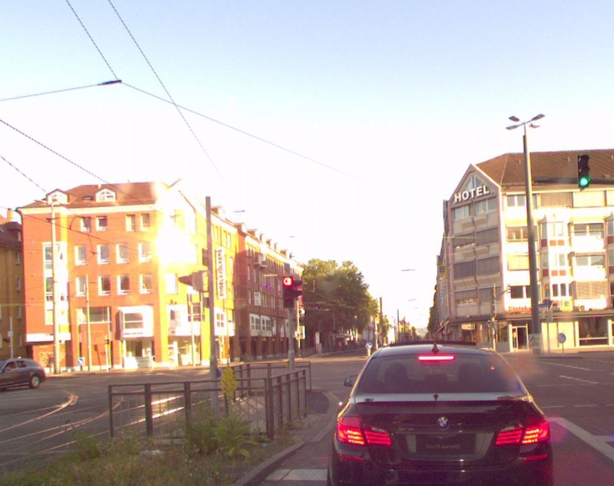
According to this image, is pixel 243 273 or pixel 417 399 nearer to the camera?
pixel 417 399

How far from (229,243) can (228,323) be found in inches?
399

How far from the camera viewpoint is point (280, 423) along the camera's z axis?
831 centimetres

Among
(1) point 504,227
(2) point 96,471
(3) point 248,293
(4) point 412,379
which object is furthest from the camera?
(3) point 248,293

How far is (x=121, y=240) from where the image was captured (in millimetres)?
62292

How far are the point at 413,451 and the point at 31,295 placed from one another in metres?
64.6

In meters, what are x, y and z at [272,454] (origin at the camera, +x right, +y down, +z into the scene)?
(-0.41, 2.63, 6.91)

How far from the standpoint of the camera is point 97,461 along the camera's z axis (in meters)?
7.37

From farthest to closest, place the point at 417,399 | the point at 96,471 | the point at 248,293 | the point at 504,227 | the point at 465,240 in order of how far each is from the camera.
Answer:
the point at 248,293
the point at 465,240
the point at 504,227
the point at 96,471
the point at 417,399

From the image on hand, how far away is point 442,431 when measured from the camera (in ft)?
12.4

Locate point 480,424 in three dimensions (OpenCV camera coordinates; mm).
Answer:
(1238, 1261, 3746)

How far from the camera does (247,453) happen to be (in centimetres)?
710

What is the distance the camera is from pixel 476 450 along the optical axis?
3.73 m

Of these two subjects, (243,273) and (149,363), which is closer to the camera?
(149,363)

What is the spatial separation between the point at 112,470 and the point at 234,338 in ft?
220

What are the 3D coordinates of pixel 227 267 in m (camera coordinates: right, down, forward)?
(-9.21, 3.21, 71.61)

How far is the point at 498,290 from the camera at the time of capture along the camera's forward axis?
5498 cm

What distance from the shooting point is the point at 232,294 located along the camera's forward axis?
240 feet

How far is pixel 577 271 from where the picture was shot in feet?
178

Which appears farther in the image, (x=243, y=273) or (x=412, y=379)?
(x=243, y=273)

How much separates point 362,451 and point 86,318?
6066 cm

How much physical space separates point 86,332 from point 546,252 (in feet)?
157

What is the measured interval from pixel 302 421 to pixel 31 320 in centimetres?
5891
